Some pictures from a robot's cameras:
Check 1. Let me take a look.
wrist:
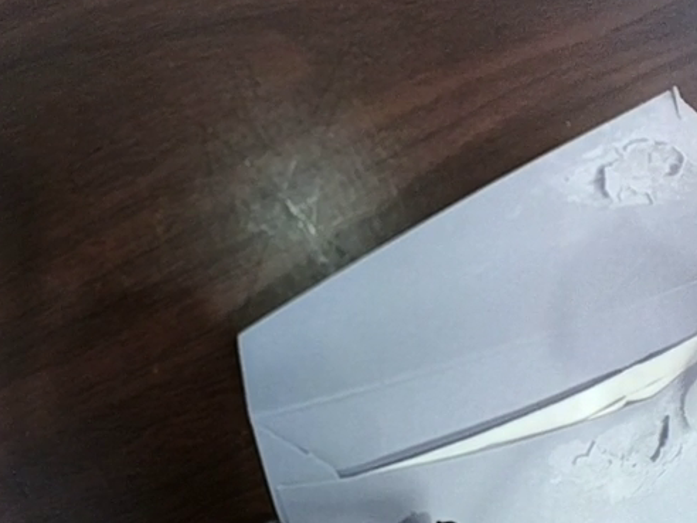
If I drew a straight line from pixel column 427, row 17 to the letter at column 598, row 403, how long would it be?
0.11 m
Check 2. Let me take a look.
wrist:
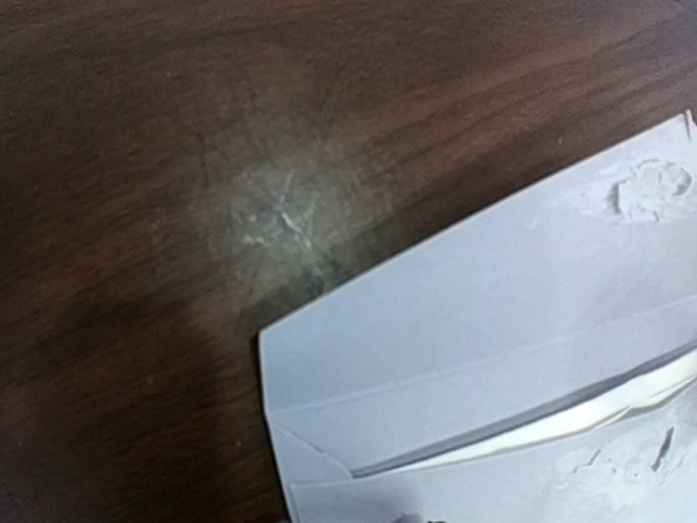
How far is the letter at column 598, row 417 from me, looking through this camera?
0.11 m
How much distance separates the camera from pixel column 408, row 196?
0.11 m
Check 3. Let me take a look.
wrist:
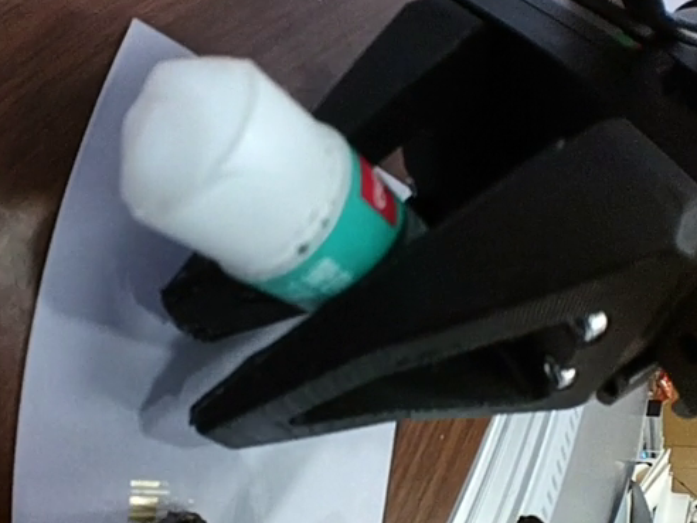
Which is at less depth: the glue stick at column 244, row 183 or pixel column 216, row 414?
The glue stick at column 244, row 183
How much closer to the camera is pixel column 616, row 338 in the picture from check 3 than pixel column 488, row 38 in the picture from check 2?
0.06 m
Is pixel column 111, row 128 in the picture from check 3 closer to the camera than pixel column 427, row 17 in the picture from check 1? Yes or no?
Yes
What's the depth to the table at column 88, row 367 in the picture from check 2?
0.08 m
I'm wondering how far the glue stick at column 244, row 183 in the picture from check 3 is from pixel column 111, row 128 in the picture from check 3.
0.06 m
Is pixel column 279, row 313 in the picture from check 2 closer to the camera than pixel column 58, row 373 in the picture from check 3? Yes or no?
No
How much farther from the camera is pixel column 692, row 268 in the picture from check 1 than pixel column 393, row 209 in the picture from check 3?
0.06 m
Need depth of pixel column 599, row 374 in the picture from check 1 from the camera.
0.11 m
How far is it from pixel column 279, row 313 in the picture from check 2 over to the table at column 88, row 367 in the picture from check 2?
0.04 m
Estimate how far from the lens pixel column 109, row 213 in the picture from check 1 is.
0.09 m
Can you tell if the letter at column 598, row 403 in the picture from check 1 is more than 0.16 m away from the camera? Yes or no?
No
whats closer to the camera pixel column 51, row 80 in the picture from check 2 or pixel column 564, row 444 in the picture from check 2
Pixel column 51, row 80 in the picture from check 2
